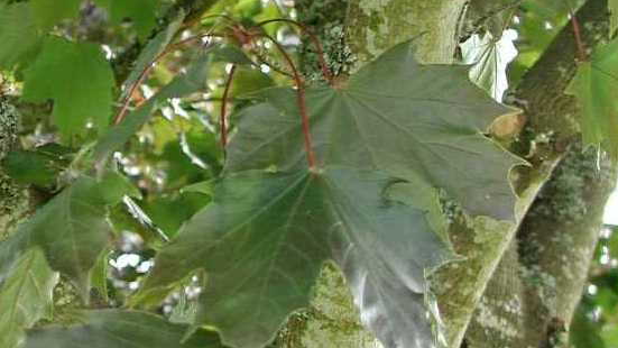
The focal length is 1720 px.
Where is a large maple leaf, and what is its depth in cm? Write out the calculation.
Location: (294, 252)
Endpoints: (162, 249), (449, 258)
Apparent size = sqrt((449 - 162)^2 + (258 - 249)^2) = 287 px
Physical size ≈ 12.3 cm
Distance from the camera = focal length * physical size / apparent size = 1720 * 12.3 / 287 = 73.7 cm
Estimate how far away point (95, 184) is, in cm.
82.8
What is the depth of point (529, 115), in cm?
115.7
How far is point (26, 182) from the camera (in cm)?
99.3
